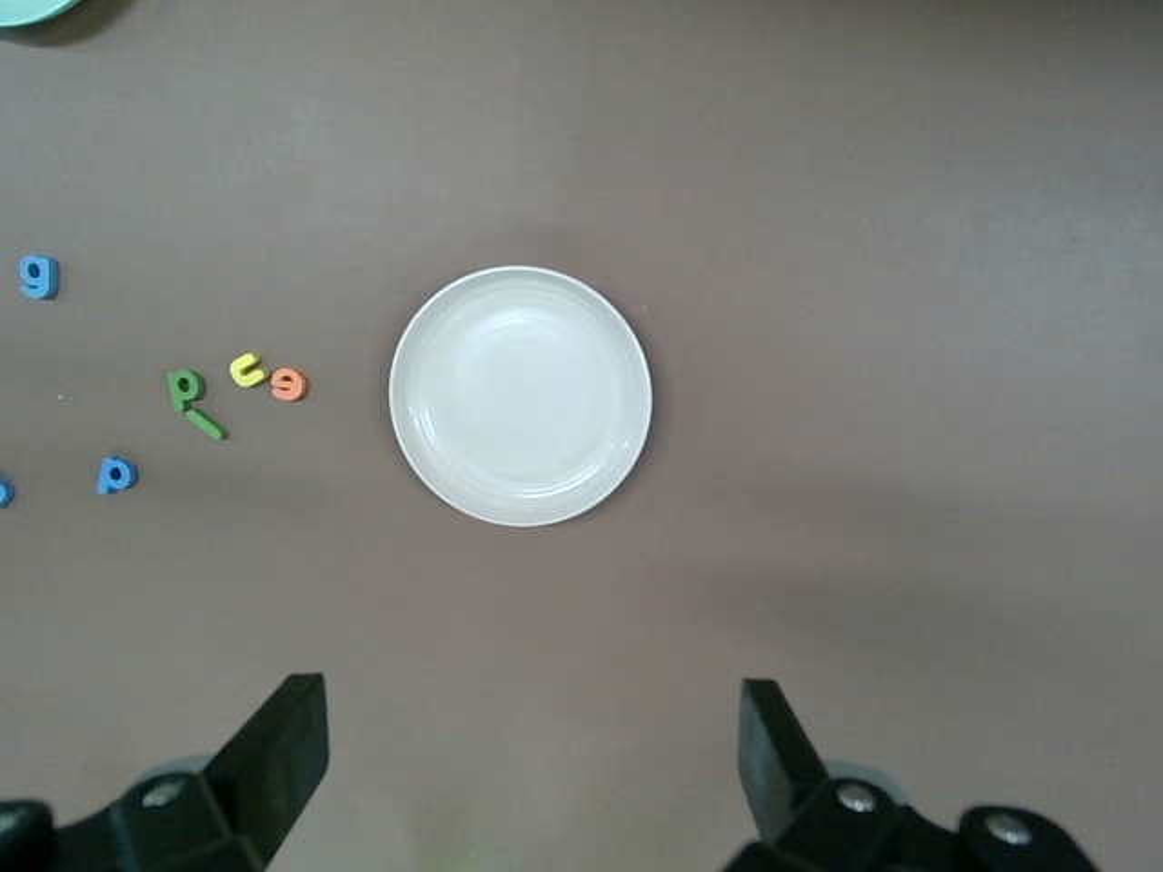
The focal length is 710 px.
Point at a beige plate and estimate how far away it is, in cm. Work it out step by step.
Pixel: (522, 393)
Endpoints: (389, 396), (651, 396)
Apparent size = 651 - 389 = 262 px
True size ≈ 20.1 cm
Depth = focal length * true size / apparent size = 710 * 20.1 / 262 = 54.5 cm
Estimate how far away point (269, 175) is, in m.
0.530
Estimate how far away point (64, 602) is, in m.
0.611
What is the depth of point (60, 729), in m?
0.636
